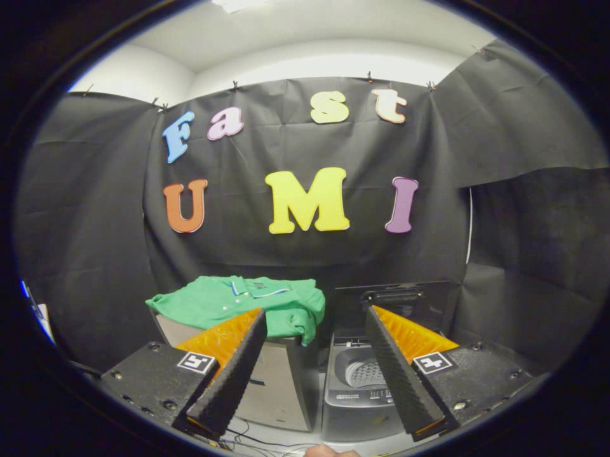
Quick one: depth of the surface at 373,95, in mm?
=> Roughly 770 mm.
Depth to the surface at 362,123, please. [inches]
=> Roughly 31.4 in.
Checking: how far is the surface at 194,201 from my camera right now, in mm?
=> Roughly 916 mm.
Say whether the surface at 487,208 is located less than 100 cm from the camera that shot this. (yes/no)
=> Yes.
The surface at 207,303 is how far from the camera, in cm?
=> Roughly 39.0 cm.
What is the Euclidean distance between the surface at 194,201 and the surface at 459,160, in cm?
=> Roughly 128.6 cm.
